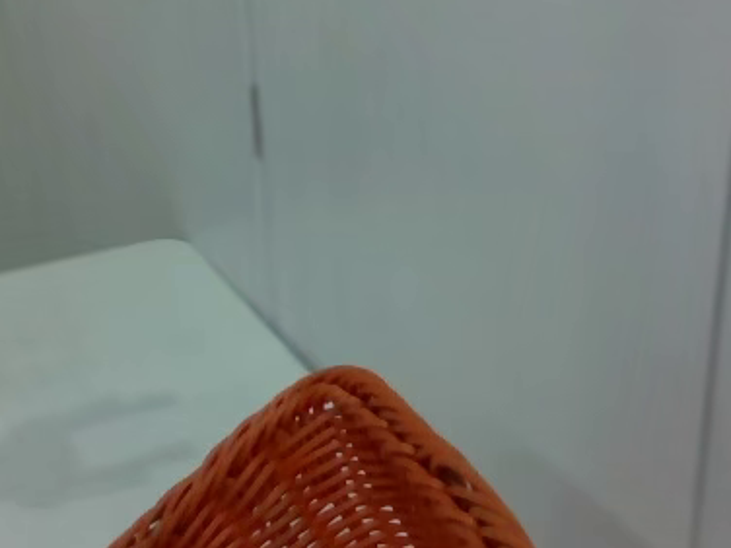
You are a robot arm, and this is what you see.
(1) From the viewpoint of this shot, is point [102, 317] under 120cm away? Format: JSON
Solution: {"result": true}
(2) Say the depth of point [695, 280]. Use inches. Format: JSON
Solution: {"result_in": 14.9}
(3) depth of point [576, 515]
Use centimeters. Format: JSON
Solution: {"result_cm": 48.0}
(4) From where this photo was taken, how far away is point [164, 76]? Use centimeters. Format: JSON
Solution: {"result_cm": 89.5}
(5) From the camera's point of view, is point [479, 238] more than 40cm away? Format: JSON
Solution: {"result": true}
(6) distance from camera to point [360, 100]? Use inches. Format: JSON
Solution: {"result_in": 23.0}
